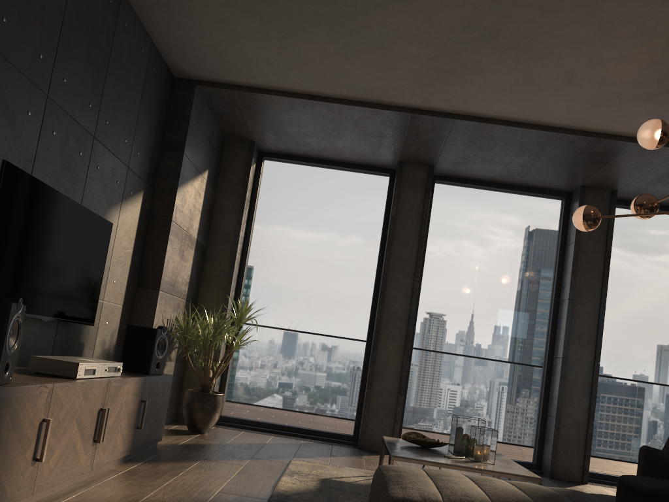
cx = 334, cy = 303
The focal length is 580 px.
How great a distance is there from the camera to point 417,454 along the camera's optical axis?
373 centimetres

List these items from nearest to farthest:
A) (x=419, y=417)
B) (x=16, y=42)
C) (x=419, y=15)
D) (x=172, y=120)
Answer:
(x=16, y=42)
(x=419, y=15)
(x=172, y=120)
(x=419, y=417)

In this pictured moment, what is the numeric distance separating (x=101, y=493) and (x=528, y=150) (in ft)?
14.7

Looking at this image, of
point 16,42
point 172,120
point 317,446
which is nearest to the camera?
point 16,42

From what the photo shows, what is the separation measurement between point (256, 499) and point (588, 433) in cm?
388

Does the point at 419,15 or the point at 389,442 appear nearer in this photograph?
the point at 419,15

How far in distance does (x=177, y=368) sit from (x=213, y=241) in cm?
138

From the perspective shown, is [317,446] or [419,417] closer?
[317,446]

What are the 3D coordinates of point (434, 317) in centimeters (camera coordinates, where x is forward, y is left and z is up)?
(620, -108, -14)

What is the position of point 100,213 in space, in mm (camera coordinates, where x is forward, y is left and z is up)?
(3985, 1613, 625)

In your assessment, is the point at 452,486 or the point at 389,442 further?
the point at 389,442

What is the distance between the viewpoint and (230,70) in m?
4.73

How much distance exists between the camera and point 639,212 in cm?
428

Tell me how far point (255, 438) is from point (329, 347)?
127 centimetres

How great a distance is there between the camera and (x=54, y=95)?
10.6ft

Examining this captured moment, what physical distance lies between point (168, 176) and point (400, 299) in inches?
101

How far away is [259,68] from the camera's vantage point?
4.62 m

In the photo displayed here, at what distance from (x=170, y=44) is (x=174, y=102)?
590 mm

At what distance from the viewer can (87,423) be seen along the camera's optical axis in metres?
3.03

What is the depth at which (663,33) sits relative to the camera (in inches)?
136

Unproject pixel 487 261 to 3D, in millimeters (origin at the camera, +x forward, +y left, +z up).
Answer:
(6245, -1658, 456)

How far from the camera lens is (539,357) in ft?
20.1

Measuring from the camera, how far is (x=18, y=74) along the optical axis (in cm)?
288
